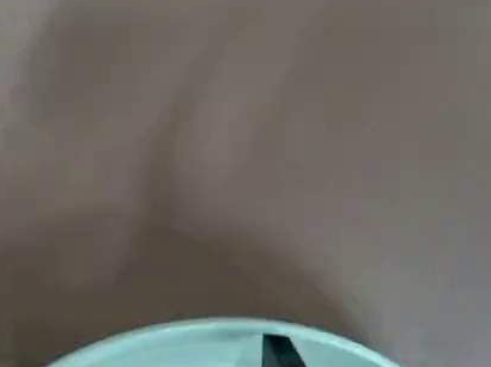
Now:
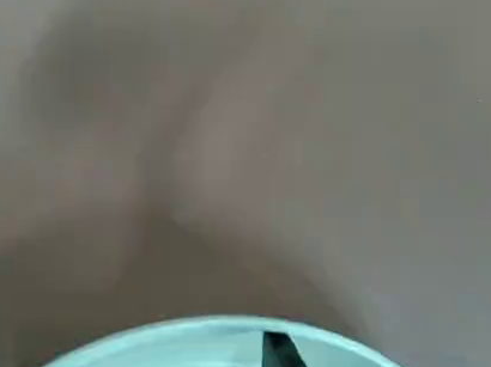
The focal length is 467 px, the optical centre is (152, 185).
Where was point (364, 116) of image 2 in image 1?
[457, 86]
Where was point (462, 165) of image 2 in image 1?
out of view
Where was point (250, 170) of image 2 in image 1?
[344, 146]
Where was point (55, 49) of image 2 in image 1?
[151, 32]
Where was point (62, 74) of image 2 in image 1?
[159, 57]
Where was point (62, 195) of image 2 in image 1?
[160, 178]
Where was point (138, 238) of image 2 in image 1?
[234, 219]
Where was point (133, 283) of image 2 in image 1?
[230, 264]
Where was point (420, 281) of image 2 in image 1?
out of view
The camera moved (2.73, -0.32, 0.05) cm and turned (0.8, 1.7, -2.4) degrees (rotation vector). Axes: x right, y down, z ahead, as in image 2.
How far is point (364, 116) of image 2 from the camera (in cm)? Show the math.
In image 1: (457, 86)
Lens distortion: small
Without the rotation = (457, 86) rotated by (-0.8, -1.7, 2.4) degrees = (440, 107)
Shift in x = 440 − 364 = 76 px
Pixels from centre = 440 − 152 = 288 px
Depth = (focal length × move right − pixels from centre × move ahead) ÷ shift = (467 × 2.73 − 288 × 0.05) ÷ 76 = (1274.91 − 14.4) ÷ 76 = 1260.51 ÷ 76 = 16.6 cm
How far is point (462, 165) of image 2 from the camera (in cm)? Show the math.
In image 1: out of view, so can't triangulate
Depth by eye ≈ 16.8 cm
